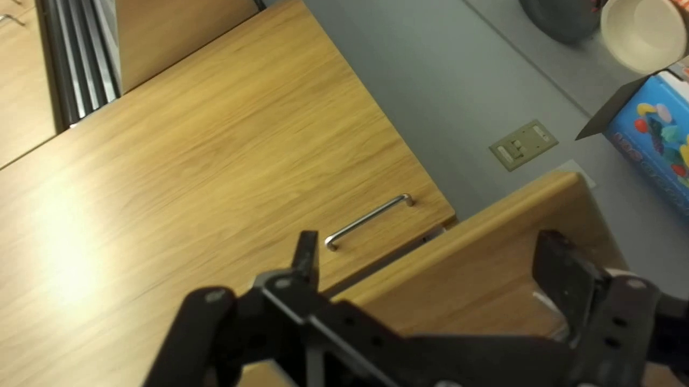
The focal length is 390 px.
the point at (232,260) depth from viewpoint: 46.4 centimeters
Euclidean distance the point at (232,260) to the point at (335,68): 28.8 centimeters
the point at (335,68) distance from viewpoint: 54.1 centimeters
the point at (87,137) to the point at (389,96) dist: 64.1 centimeters
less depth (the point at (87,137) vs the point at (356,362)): the point at (356,362)
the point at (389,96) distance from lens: 97.2 centimeters
